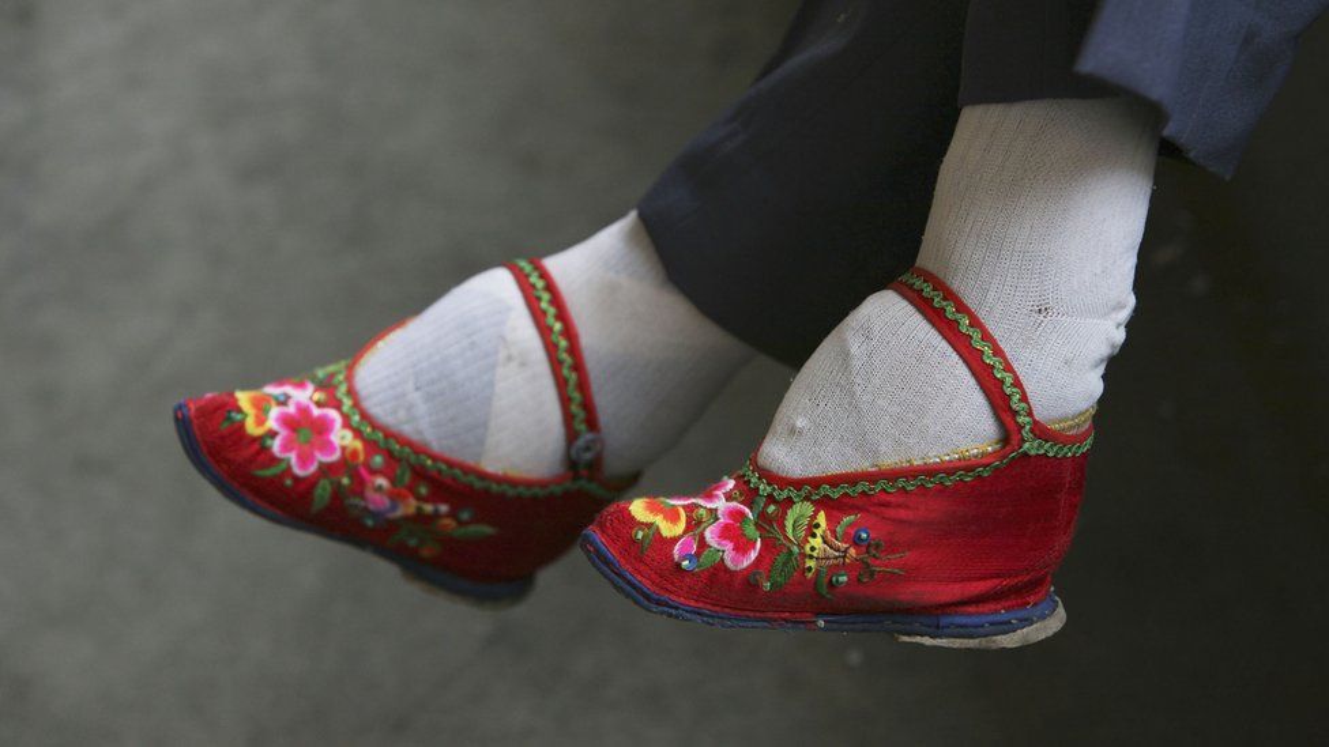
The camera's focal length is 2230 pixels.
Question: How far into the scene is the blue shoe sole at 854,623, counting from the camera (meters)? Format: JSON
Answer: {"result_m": 0.703}

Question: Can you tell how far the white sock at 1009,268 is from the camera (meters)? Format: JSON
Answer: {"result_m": 0.673}

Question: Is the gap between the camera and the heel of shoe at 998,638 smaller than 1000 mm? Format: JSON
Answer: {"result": true}

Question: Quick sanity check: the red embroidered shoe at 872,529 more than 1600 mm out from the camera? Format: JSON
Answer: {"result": false}

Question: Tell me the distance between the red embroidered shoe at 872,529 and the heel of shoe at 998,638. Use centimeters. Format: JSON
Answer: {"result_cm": 5.8}

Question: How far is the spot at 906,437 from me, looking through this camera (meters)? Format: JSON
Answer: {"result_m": 0.679}

